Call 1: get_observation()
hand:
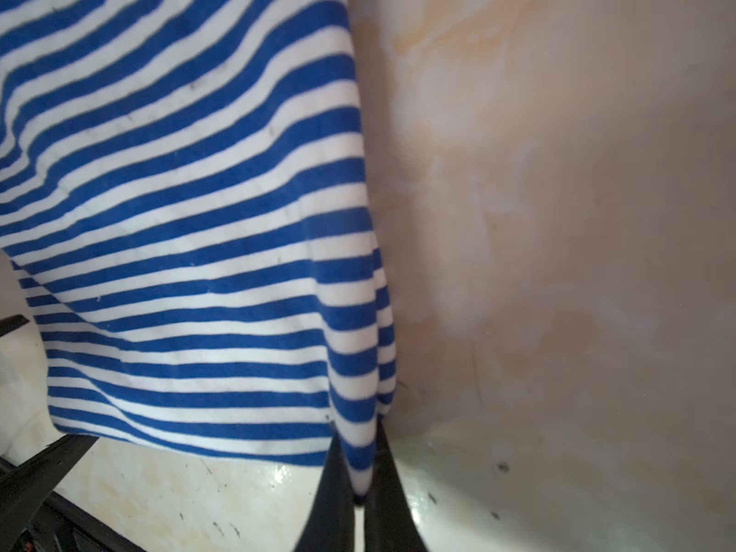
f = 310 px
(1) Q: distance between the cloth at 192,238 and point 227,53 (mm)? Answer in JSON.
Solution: {"result_mm": 49}
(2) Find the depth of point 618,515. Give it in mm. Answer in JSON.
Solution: {"result_mm": 75}
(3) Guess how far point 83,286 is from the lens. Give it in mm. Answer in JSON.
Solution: {"result_mm": 125}
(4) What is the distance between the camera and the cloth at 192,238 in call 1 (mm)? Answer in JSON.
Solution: {"result_mm": 92}
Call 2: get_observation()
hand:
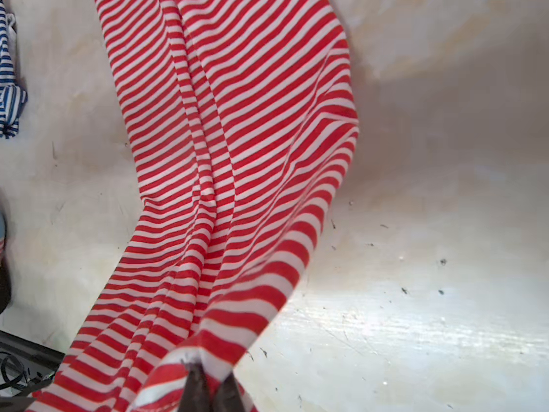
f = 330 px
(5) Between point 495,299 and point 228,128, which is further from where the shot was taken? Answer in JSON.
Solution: {"result": "point 228,128"}
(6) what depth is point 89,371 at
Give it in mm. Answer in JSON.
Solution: {"result_mm": 184}
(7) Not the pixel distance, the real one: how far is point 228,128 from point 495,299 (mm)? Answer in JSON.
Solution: {"result_mm": 178}
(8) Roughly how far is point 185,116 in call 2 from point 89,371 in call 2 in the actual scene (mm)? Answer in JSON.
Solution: {"result_mm": 183}
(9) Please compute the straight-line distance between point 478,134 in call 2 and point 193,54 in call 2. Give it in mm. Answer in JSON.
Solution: {"result_mm": 191}
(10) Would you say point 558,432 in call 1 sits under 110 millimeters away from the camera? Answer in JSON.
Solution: {"result": true}
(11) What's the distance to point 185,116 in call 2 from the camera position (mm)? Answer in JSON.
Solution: {"result_mm": 259}
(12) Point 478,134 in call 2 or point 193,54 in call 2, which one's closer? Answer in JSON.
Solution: {"result": "point 478,134 in call 2"}
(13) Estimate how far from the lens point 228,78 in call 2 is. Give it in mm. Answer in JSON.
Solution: {"result_mm": 232}
